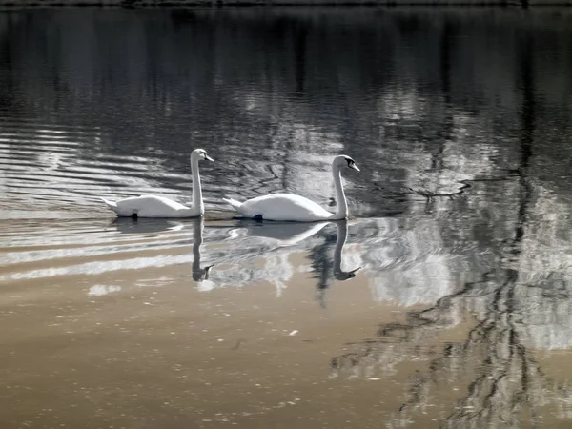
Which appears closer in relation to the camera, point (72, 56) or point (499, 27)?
point (72, 56)

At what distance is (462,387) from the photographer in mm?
7441

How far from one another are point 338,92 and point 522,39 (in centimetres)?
1862

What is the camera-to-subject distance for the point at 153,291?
968 centimetres

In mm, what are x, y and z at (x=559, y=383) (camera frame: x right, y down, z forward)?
(1813, 1123, 7547)

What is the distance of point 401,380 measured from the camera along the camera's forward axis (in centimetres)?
755

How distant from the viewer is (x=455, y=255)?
1128cm

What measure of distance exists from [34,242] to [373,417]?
215 inches

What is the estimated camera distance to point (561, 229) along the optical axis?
492 inches

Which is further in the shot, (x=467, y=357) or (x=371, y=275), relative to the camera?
(x=371, y=275)

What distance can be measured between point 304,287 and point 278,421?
3119 mm

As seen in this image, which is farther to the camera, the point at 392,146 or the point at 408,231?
the point at 392,146

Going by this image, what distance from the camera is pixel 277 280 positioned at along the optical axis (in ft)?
33.3

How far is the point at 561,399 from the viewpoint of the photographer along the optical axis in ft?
23.8

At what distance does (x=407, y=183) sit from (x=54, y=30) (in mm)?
39138

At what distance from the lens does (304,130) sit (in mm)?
20656

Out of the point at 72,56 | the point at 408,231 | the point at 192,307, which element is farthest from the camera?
the point at 72,56

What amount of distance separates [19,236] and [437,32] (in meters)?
39.4

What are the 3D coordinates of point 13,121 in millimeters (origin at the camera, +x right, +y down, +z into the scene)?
(-5165, -1764, 21578)

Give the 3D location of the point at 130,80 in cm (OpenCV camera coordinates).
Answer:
(-430, -369, 3134)

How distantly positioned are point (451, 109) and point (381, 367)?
55.7 ft

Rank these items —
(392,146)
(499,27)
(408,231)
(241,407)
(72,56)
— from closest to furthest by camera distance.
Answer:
(241,407) < (408,231) < (392,146) < (72,56) < (499,27)

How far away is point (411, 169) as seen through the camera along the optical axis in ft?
54.2
